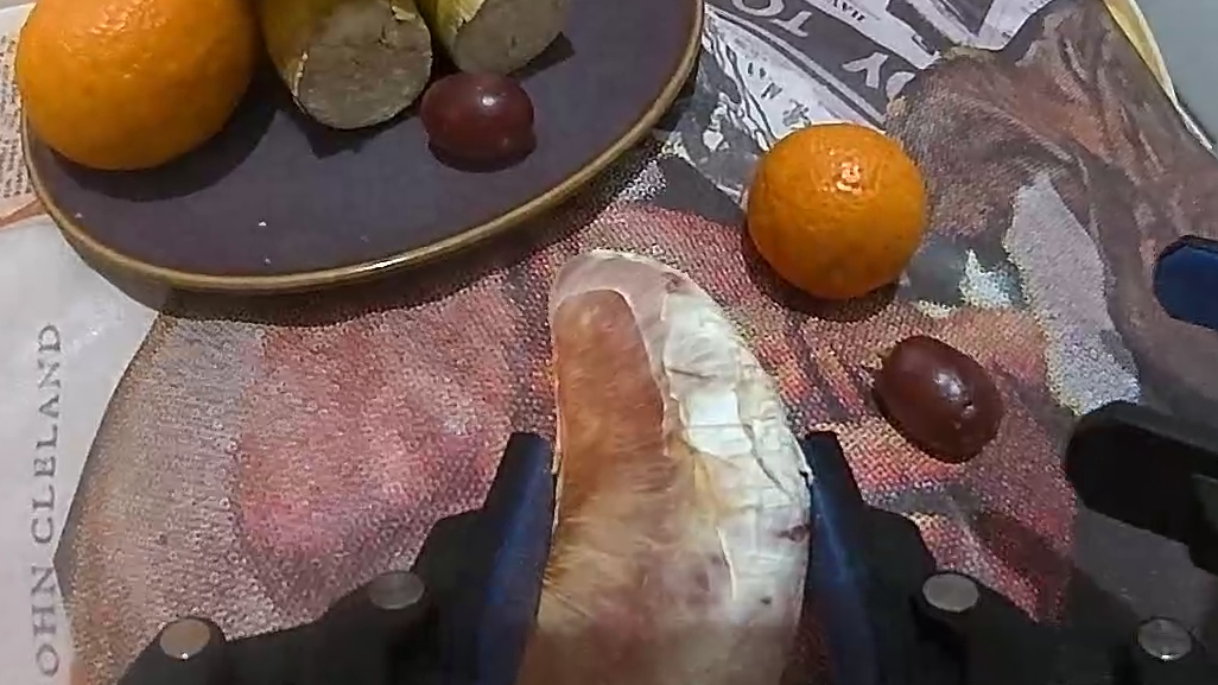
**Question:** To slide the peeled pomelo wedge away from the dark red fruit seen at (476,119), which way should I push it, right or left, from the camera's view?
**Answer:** right

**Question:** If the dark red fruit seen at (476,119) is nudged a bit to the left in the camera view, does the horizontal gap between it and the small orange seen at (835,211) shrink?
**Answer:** no

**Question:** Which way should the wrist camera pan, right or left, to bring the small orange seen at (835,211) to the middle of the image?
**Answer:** right

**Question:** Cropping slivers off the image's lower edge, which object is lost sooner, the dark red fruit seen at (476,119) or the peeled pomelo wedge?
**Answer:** the peeled pomelo wedge

